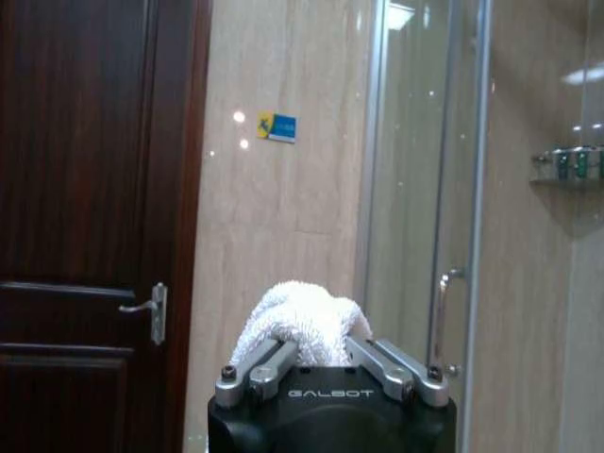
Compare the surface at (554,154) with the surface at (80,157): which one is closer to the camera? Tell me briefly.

The surface at (80,157) sits closer.

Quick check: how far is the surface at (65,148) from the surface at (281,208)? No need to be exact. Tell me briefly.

That's roughly 27 inches.

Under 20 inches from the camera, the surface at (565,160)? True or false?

false

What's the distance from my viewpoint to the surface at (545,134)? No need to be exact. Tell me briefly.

Its depth is about 46 inches.

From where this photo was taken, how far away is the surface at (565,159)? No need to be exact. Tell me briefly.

Roughly 44 inches.

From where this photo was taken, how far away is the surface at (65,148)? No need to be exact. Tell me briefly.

Roughly 38 inches.

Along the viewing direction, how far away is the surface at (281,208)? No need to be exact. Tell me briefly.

The surface at (281,208) sits about 39 inches away.

